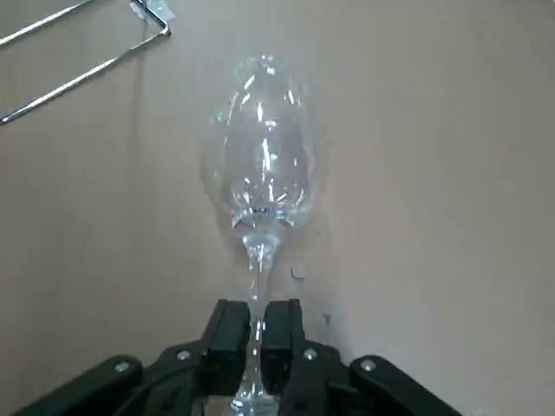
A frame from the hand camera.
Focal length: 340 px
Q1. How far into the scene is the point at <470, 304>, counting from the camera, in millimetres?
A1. 221 mm

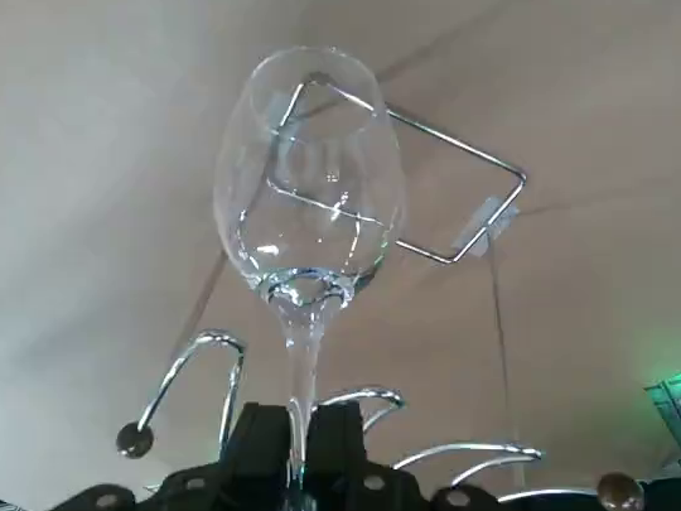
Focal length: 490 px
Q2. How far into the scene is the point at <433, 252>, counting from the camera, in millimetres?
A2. 469 mm

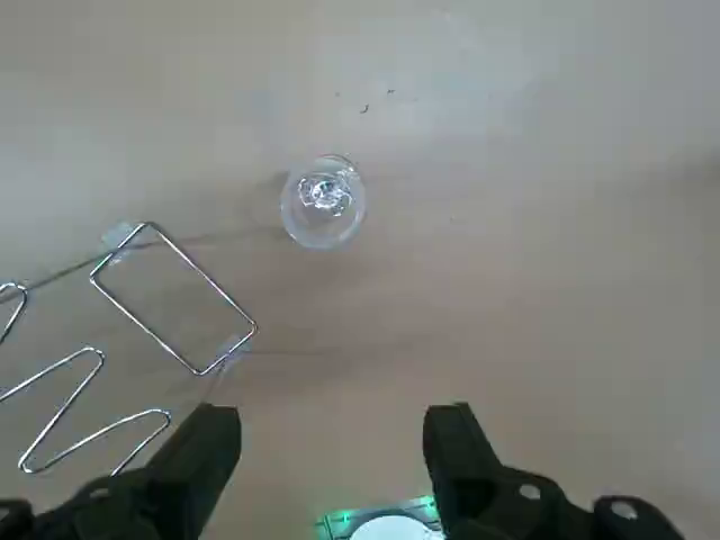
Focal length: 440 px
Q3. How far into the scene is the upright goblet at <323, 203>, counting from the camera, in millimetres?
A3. 544 mm

